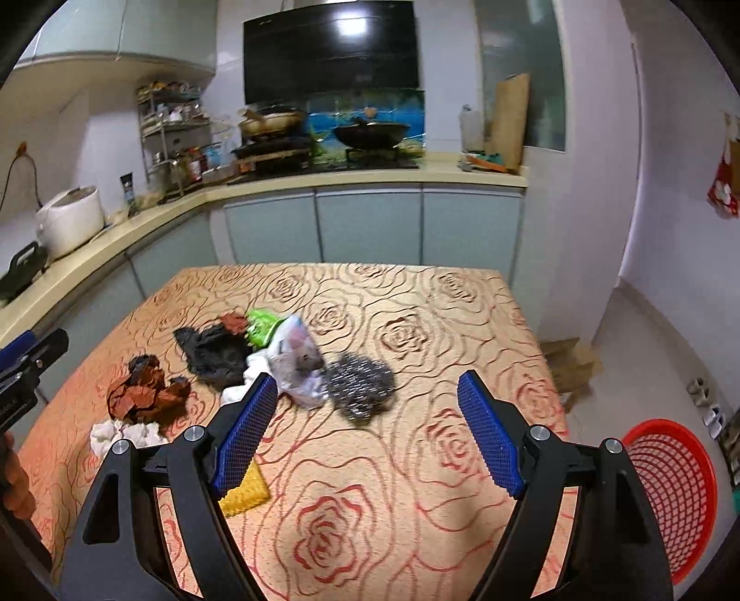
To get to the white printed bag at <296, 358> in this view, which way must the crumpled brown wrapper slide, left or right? right
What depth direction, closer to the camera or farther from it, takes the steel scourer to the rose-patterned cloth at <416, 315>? farther
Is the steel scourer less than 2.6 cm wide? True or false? false
